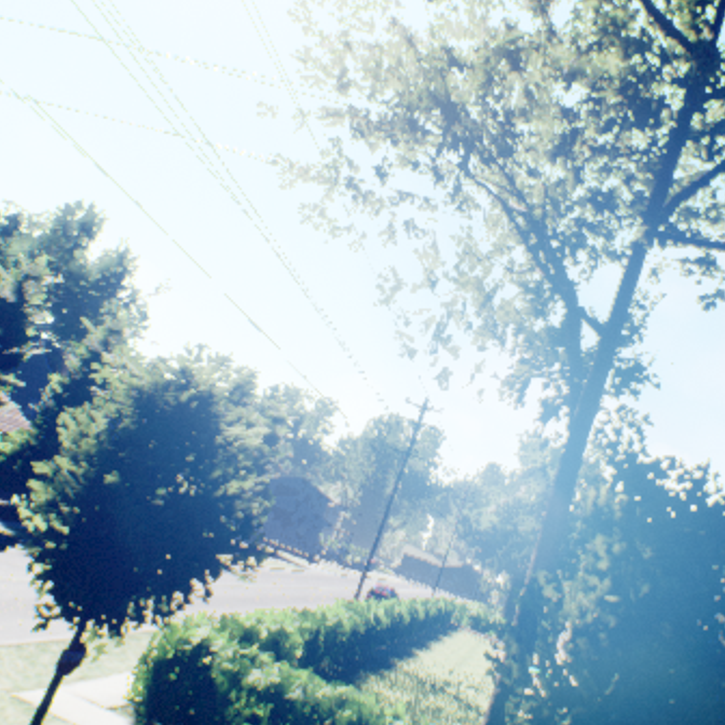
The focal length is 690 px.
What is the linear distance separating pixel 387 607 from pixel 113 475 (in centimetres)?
2430

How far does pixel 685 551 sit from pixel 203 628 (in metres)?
9.12

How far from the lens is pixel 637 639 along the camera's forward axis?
8.42 m

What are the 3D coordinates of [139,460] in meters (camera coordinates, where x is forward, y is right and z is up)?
(10.83, -3.25, -1.46)

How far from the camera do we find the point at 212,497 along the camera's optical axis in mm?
10761

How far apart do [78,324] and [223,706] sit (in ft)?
234

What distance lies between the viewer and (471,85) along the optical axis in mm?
16316

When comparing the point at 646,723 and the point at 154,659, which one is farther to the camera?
the point at 154,659

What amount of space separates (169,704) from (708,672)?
31.1ft

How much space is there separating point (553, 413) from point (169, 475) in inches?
404

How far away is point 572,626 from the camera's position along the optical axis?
8940 mm

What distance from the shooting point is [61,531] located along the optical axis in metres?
10.9

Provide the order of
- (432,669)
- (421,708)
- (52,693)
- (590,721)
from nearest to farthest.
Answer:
(590,721) → (52,693) → (421,708) → (432,669)

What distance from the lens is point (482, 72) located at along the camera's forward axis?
15362mm

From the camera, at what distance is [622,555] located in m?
8.47

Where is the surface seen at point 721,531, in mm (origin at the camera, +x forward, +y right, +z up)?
(8898, 4918, -2304)

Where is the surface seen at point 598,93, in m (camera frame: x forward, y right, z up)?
(15.50, 5.58, 6.28)

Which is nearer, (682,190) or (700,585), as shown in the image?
(700,585)

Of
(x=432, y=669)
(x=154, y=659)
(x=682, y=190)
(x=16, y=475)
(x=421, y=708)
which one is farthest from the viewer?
(x=16, y=475)

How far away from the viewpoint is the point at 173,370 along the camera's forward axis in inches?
474

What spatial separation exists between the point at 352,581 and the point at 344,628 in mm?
48448

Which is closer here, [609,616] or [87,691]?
[609,616]

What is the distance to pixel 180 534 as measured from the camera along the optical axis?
11.0m
